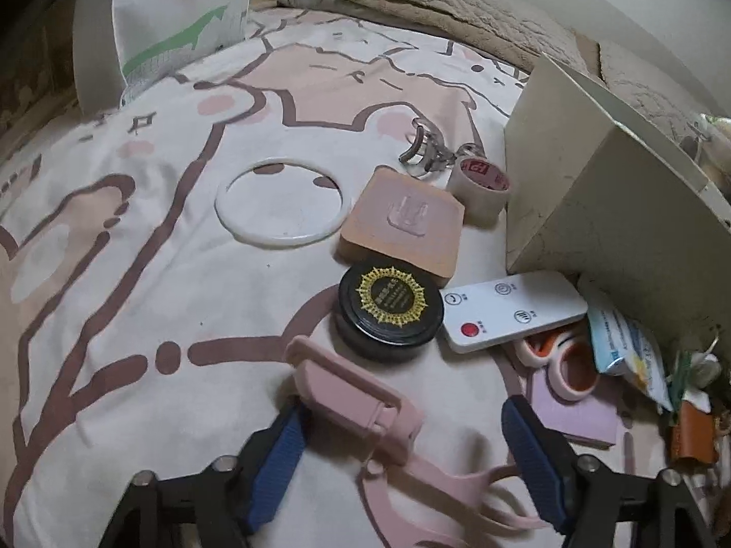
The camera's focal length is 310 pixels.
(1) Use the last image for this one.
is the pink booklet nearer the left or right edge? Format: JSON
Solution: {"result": "right"}
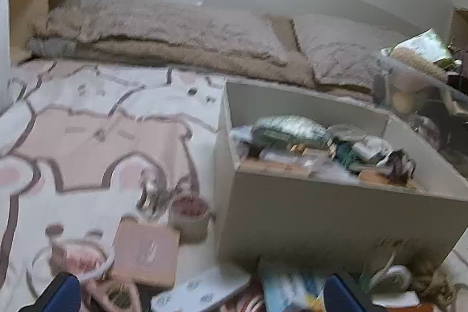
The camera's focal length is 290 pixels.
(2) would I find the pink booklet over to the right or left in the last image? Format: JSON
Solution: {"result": "left"}
